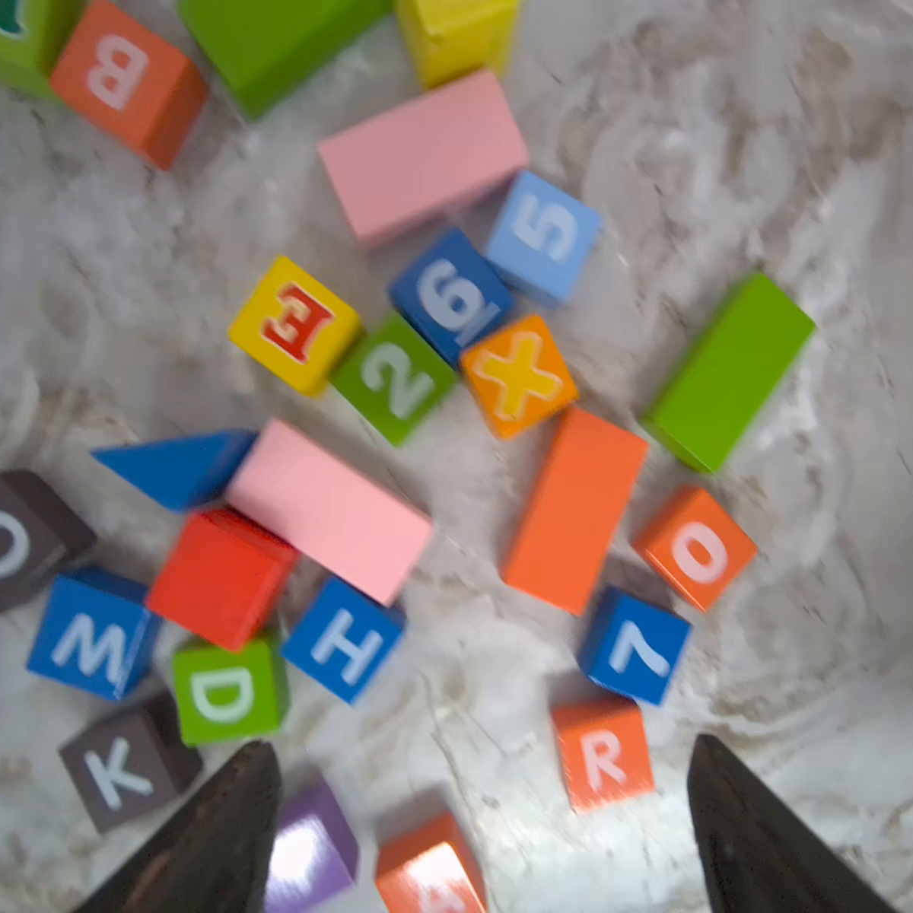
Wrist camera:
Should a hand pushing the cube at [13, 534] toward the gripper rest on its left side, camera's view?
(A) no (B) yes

B

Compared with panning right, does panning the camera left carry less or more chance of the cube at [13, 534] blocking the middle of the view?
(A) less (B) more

B

